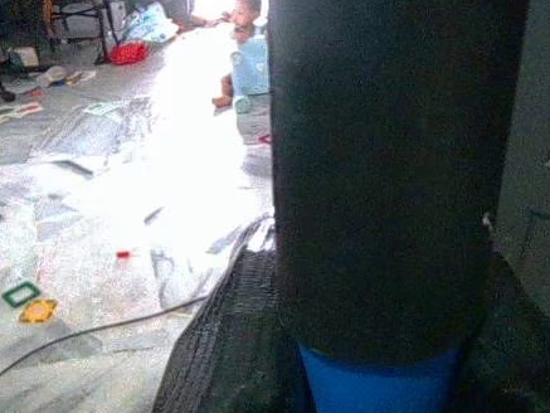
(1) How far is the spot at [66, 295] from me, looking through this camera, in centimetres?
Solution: 138.8 centimetres.
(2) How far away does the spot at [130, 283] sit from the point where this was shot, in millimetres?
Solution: 1414 millimetres.
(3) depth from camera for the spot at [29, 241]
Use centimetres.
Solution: 159.8 centimetres.
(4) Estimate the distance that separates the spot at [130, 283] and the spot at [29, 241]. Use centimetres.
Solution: 40.6 centimetres.
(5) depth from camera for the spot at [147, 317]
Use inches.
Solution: 51.5 inches.
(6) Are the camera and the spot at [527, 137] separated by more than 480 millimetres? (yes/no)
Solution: Yes.
